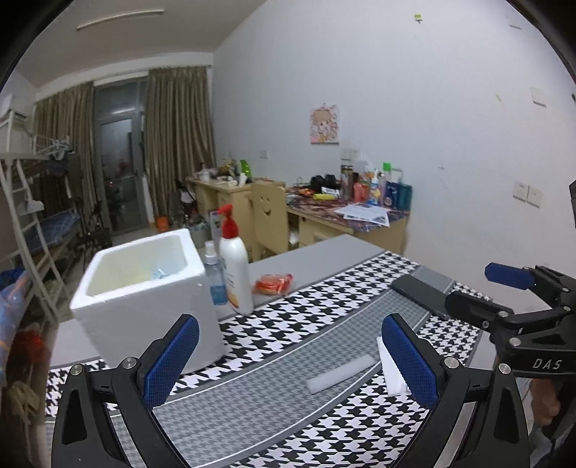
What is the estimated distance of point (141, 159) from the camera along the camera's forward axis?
110.25 inches

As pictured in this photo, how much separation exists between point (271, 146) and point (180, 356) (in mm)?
2270

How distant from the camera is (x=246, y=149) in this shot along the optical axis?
250.0 cm

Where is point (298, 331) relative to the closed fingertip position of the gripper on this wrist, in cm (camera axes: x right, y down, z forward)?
(1.6, 10.2, 22.8)

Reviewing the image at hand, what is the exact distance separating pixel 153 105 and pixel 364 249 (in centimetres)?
376.2

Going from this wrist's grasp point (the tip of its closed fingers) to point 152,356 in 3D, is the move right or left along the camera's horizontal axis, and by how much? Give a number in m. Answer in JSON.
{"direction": "left", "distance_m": 0.054}

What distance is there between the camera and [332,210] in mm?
1074

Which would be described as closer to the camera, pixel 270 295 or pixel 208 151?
pixel 270 295

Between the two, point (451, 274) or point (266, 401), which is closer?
point (266, 401)

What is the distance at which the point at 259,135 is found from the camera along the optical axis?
2182mm

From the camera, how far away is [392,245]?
1.126 m

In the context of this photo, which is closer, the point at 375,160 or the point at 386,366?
the point at 386,366

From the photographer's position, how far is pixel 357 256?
61.1 centimetres

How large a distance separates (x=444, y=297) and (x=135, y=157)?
402.4cm

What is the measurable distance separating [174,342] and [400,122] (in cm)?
140.3

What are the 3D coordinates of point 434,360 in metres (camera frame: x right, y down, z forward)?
(0.057, 0.043, 0.065)

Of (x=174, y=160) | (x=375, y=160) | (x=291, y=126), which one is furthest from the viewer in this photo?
(x=174, y=160)

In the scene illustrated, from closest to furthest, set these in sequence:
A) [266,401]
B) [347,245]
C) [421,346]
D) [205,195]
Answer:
[421,346] < [266,401] < [347,245] < [205,195]

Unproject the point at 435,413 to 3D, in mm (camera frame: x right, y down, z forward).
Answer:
(44, 49, 42)

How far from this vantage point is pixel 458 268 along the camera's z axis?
97.1 cm

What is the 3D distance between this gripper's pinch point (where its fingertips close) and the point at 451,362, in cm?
9.5

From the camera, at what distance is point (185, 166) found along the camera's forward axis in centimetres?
318.8

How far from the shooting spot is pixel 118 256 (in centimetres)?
28.6

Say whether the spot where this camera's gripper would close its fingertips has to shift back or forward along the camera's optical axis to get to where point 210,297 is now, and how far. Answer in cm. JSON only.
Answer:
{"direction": "forward", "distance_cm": 11.0}

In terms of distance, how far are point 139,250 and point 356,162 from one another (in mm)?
1337

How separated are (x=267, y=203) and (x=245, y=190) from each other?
2.235 ft

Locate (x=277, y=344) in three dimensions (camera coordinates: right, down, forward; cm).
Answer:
(-2.0, 14.9, 33.1)
